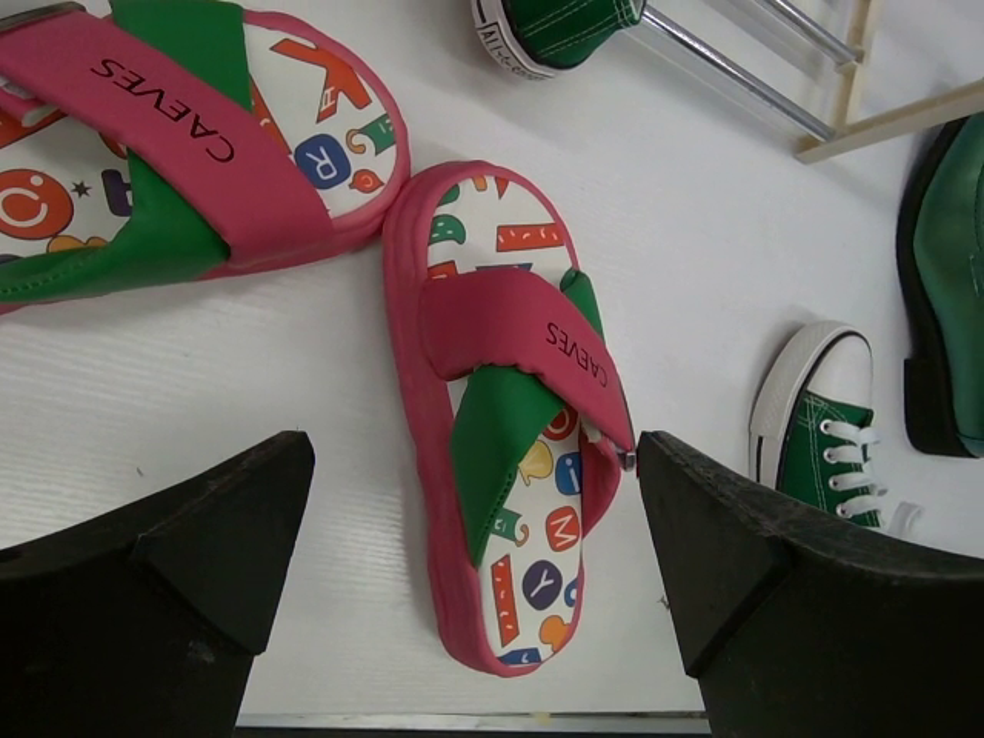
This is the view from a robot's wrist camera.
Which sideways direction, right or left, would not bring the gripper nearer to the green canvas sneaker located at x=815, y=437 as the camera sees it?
left
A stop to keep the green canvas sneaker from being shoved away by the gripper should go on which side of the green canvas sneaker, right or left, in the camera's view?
right
